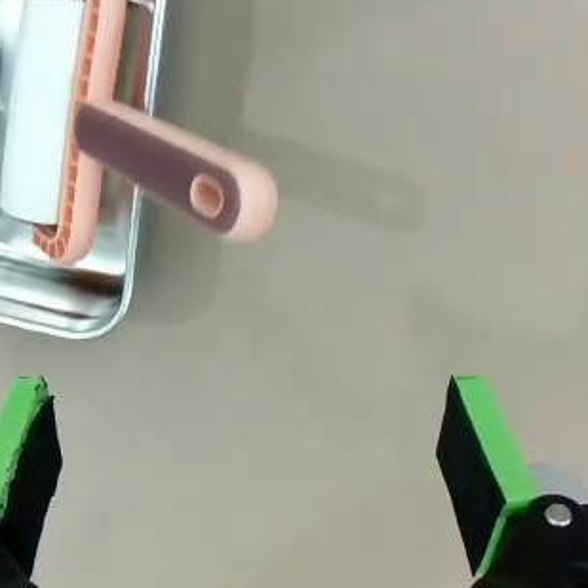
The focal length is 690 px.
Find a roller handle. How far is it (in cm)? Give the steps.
Pixel: (217, 187)
Edges: (158, 199), (190, 134)
Span in the image = √((190 − 158)² + (199 − 134)²) = 72 px
Actual span ≈ 2.4 cm
Distance = focal length × actual span / span in the image = 690 × 2.4 / 72 = 23.0 cm
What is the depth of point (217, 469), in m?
0.38
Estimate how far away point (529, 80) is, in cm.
29.9
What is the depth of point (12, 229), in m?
0.35
